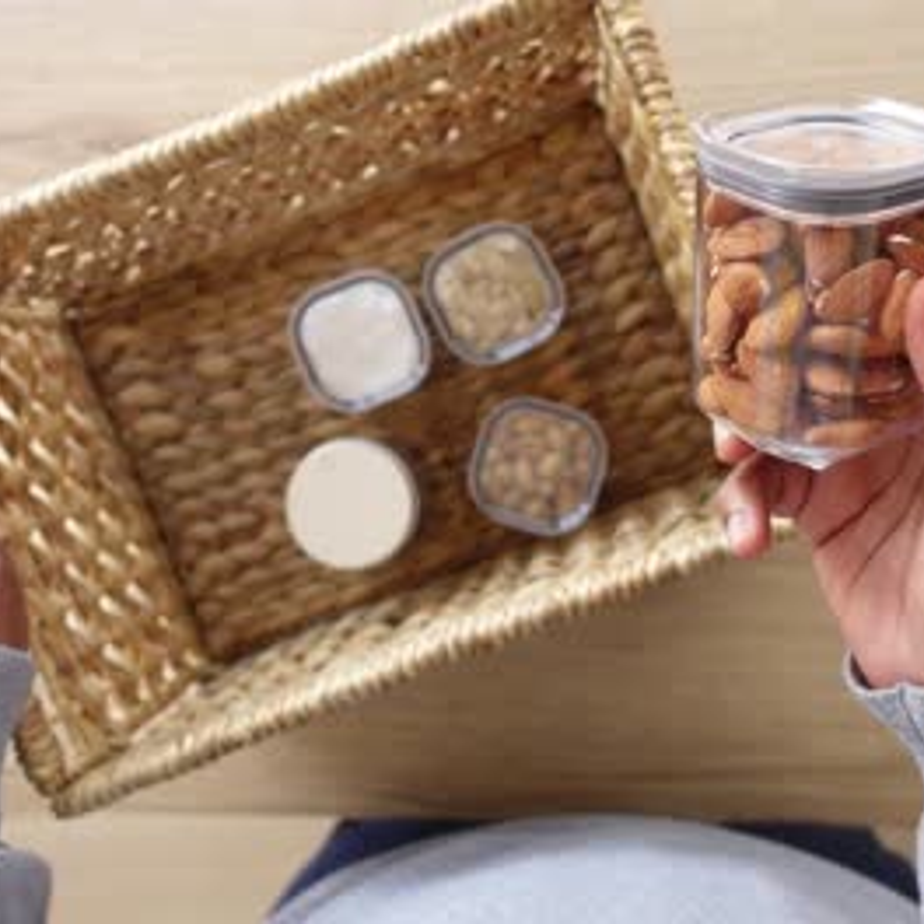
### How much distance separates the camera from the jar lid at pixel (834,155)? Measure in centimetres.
It's 64.9 centimetres away.

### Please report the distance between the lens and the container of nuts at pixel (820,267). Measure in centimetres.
I'd say 65.2 centimetres.

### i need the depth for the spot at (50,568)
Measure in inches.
Depth: 36.3 inches.

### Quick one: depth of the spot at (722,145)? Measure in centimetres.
Roughly 65.2 centimetres.

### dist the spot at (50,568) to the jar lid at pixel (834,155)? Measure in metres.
I'd say 0.400 metres.

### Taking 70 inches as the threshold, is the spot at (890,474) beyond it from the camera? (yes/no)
No.

